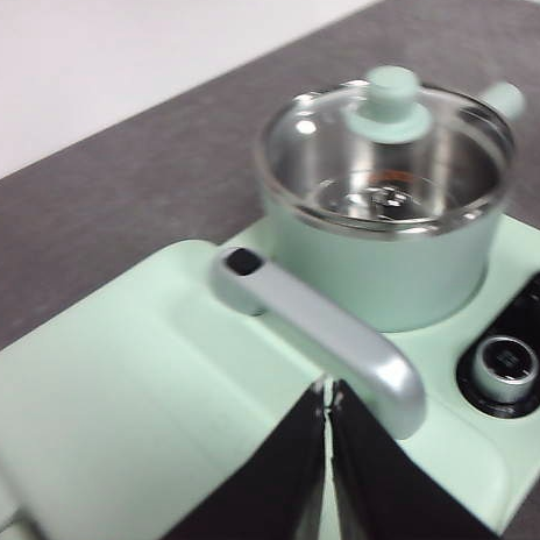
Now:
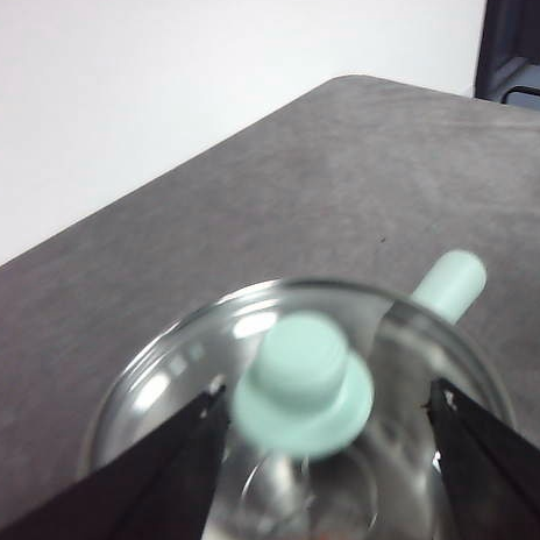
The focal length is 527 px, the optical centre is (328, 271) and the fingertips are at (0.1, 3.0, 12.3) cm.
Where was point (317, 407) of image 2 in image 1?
[396, 117]
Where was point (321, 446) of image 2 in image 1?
[394, 140]
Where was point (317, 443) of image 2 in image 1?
[392, 138]
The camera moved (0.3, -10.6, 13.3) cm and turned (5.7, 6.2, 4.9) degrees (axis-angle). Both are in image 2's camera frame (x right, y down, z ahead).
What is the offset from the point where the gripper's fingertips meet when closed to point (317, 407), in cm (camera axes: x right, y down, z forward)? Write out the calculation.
In image 1: (396, 117)
Lens distortion: small
Corrected for the turn = (396, 117) rotated by (-5.7, -6.2, -4.9) degrees = (327, 171)
Parallax in y = 171 - 407 = -236 px
Pixels from centre = 171 - 271 = -100 px
Depth = (focal length · move down - pixels from centre · move ahead) / parallax = (527 · (-10.6) - (-100) · 13.3) / (-236) = (-5586.2 - (-1330)) / (-236) = -4256.2 / (-236) = 18.0 cm
Right of the camera = (x - centre x) · depth / focal length = (317 - 328) · 18.0 / 527 = -0.4 cm
Down from the camera = (y - centre y) · depth / focal length = (407 - 271) · 18.0 / 527 = 4.6 cm
Offset = (right, down, depth) - fingertips = (-0.4, 4.6, 18.0) - (0.1, 3.0, 12.3) = (-0.5, 1.6, 5.7) cm
Would the fingertips close on that exact spot? no
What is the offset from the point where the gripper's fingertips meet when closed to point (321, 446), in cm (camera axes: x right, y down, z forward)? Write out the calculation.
In image 1: (394, 140)
Lens distortion: small
Corrected for the turn = (394, 140) rotated by (-5.7, -6.2, -4.9) degrees = (327, 193)
Parallax in y = 193 - 446 = -253 px
Pixels from centre = 193 - 271 = -78 px
Depth = (focal length · move down - pixels from centre · move ahead) / parallax = (527 · (-10.6) - (-78) · 13.3) / (-253) = (-5586.2 - (-1037.4)) / (-253) = -4548.8 / (-253) = 18.0 cm
Right of the camera = (x - centre x) · depth / focal length = (321 - 328) · 18.0 / 527 = -0.2 cm
Down from the camera = (y - centre y) · depth / focal length = (446 - 271) · 18.0 / 527 = 6.0 cm
Offset = (right, down, depth) - fingertips = (-0.2, 6.0, 18.0) - (0.1, 3.0, 12.3) = (-0.3, 3.0, 5.7) cm
Would the fingertips close on that exact spot? no
